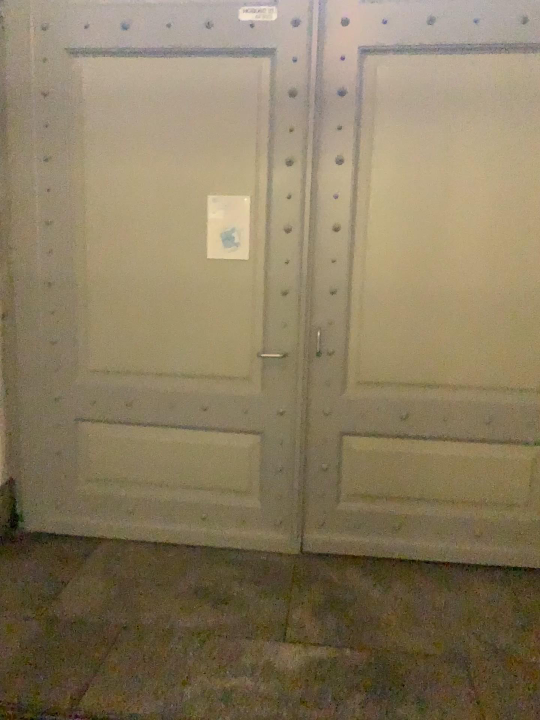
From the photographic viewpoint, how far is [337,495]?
10.2 ft

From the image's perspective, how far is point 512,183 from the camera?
280 centimetres

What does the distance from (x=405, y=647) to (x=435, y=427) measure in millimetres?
1031

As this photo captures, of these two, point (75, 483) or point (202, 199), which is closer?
point (202, 199)

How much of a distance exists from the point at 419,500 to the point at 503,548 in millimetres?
480

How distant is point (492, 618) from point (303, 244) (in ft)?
6.22

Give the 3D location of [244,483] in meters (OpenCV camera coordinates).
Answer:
(-0.13, 0.68, 3.12)

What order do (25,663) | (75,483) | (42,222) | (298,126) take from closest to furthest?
(25,663) < (298,126) < (42,222) < (75,483)

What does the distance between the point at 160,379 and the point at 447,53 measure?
2.06m

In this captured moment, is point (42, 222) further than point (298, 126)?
Yes

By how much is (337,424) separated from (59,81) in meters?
2.17

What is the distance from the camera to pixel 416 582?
2924mm

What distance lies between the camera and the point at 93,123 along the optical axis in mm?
2947

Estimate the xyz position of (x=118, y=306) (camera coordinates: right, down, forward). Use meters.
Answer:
(-0.77, -0.23, 3.07)

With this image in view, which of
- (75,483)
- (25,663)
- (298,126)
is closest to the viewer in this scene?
(25,663)

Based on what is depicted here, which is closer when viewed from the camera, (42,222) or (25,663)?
(25,663)

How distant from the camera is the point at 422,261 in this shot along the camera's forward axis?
2898mm

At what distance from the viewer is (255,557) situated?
310 centimetres

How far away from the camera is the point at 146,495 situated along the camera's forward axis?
320cm

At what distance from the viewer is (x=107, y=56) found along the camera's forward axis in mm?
2891

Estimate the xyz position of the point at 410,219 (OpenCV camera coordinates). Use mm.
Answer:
(676, -633, 2875)

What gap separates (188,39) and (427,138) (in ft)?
3.97

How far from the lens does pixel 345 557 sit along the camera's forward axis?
3.11m
